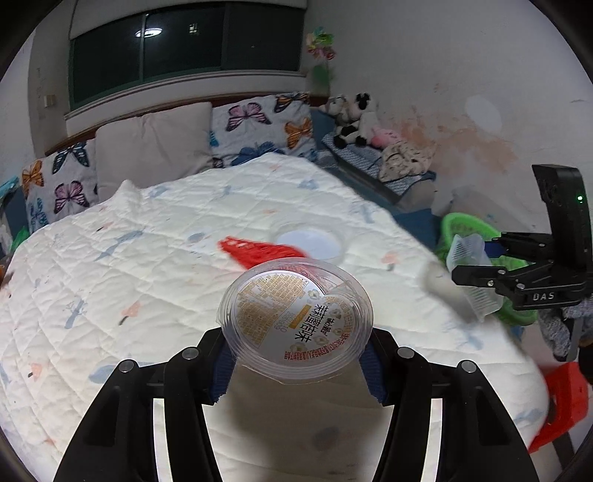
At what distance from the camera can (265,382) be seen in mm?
157

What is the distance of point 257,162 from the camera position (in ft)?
1.587

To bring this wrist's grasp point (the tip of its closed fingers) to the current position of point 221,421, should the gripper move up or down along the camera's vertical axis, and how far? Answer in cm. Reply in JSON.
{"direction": "down", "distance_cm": 9.0}

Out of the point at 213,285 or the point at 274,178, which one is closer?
the point at 213,285

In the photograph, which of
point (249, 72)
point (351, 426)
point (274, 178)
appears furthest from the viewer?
point (249, 72)

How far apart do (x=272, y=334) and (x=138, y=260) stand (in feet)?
0.798

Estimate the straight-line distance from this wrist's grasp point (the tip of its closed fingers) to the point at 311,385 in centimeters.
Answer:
7.6

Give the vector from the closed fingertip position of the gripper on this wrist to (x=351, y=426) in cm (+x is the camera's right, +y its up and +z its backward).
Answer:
(4.3, -9.6, -0.1)

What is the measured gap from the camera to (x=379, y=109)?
1114mm

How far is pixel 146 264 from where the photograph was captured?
23.6 cm

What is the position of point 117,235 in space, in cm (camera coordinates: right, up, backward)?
(-27.2, 2.6, -27.1)

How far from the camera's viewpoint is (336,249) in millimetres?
280

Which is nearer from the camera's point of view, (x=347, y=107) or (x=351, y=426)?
(x=351, y=426)

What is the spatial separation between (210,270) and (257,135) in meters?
0.928

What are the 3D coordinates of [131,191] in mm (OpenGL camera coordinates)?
(-319, 118, -347)

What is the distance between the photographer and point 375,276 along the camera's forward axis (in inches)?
9.82

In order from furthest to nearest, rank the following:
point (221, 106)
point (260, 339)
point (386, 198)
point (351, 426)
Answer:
point (386, 198)
point (221, 106)
point (351, 426)
point (260, 339)

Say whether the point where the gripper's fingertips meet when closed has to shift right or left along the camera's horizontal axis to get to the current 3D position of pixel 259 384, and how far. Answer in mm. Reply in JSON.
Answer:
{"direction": "left", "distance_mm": 28}

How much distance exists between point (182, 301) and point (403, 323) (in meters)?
0.222

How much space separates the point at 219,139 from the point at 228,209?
0.773m

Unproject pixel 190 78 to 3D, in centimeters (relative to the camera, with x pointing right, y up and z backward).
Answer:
(-79.2, 130.9, -121.5)

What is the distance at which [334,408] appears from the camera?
0.143 metres

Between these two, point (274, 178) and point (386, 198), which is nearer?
point (274, 178)

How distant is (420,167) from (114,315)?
1133mm

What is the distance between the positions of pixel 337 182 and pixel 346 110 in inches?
39.83

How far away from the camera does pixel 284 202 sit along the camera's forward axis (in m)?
0.358

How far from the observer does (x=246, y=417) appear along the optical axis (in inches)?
5.27
